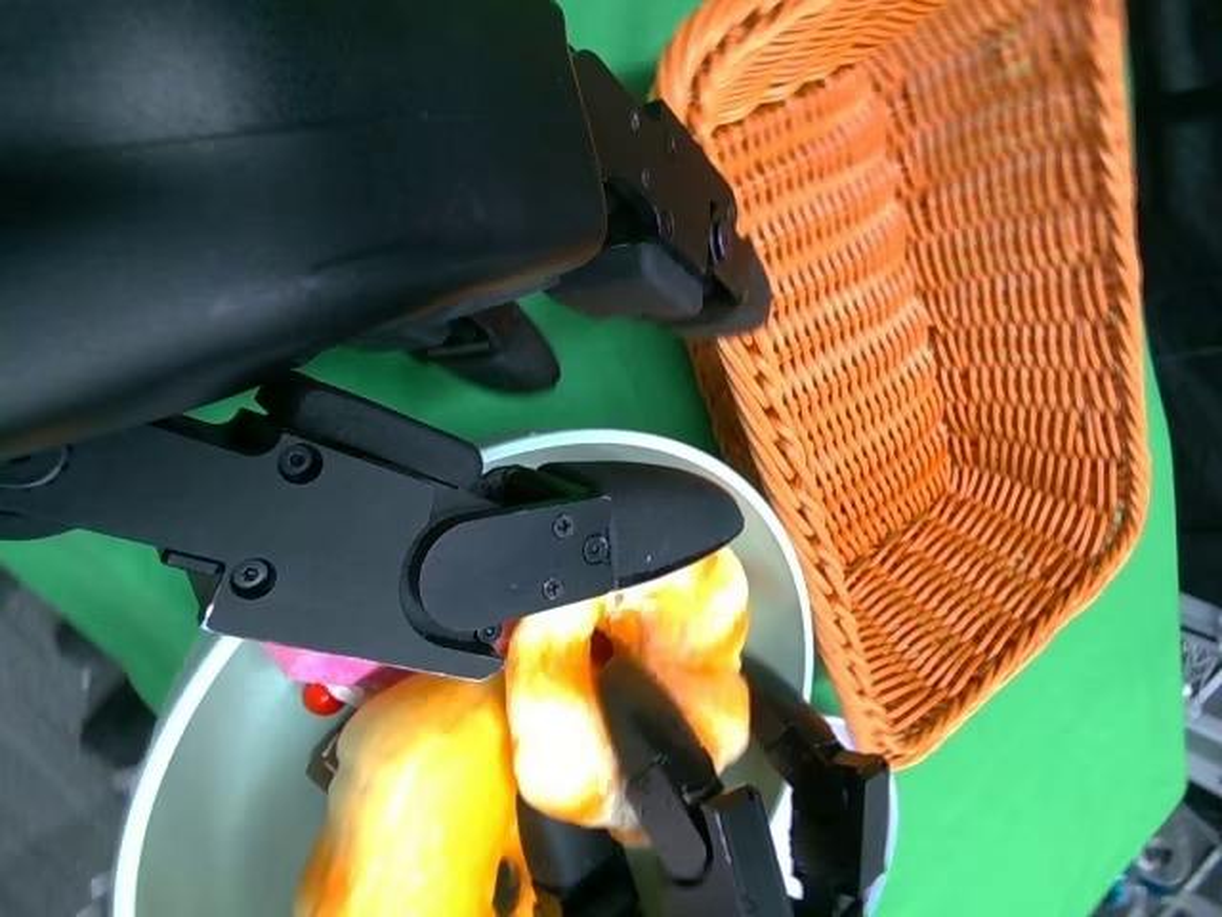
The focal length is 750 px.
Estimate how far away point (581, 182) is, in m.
0.080
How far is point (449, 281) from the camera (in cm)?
6.7
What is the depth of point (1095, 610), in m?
0.522
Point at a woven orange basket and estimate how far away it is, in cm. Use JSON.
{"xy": [936, 402], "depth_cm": 36.4}
